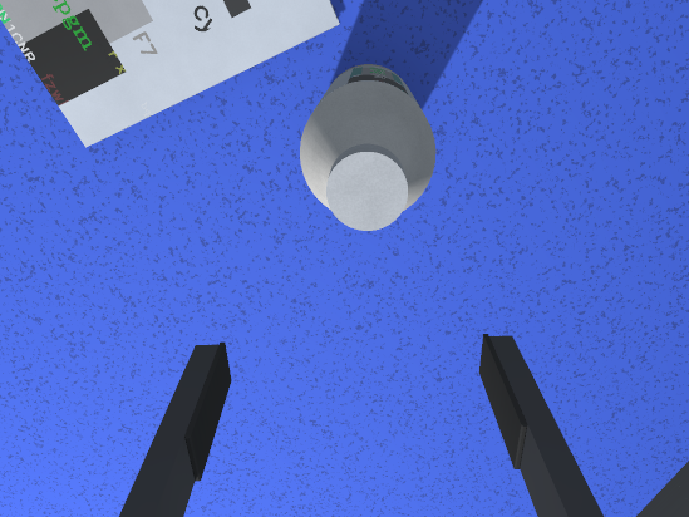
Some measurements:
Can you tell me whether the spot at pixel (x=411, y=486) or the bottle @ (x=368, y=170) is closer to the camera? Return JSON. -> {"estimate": "bottle @ (x=368, y=170)"}
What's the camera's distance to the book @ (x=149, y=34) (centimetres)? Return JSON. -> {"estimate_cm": 33.6}
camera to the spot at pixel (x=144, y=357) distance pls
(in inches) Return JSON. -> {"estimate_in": 17.8}
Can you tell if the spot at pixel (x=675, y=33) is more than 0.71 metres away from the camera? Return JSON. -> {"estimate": false}
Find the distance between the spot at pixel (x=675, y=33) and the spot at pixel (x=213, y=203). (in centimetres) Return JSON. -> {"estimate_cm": 33.6}
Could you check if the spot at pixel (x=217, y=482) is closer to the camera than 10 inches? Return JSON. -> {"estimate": false}
